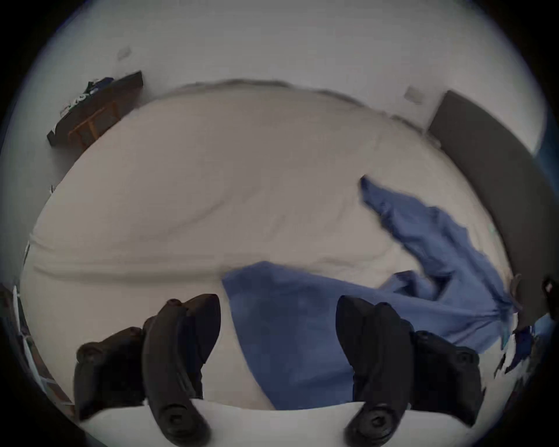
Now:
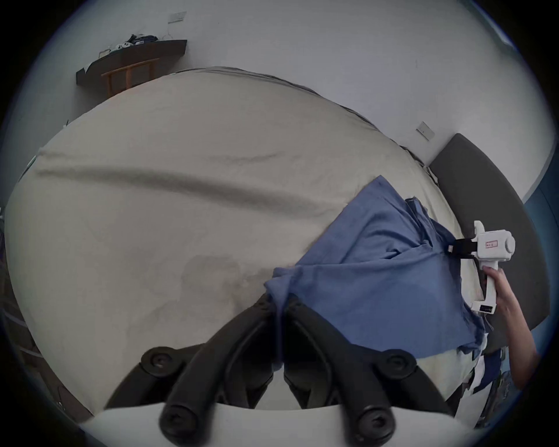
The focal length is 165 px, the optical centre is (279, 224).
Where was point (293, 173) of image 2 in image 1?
[243, 232]
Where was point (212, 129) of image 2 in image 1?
[149, 190]
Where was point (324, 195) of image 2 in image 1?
[289, 253]
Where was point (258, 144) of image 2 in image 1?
[198, 196]
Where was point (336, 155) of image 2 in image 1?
[309, 168]
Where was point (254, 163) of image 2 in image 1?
[190, 235]
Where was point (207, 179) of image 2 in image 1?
[142, 279]
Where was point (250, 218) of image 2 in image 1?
hidden
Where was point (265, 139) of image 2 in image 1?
[207, 183]
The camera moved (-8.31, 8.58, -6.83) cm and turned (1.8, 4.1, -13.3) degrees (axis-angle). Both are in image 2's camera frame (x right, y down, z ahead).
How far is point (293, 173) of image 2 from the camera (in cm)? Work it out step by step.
In image 1: (243, 232)
Lens distortion: small
Without the rotation = (243, 232) rotated by (-1.8, -4.1, 13.3) degrees = (229, 227)
Shift in x = 229 - 293 = -64 px
Pixels from centre = 229 - 279 = -50 px
Depth = (focal length * move right - pixels from centre * move ahead) / shift = (165 * (-8.31) - (-50) * (-6.83)) / (-64) = (-1371.15 - 341.5) / (-64) = -1712.65 / (-64) = 26.8 cm
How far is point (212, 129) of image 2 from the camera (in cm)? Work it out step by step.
In image 1: (149, 190)
Lens distortion: too large to triangulate
Depth by eye ~ 27.3 cm
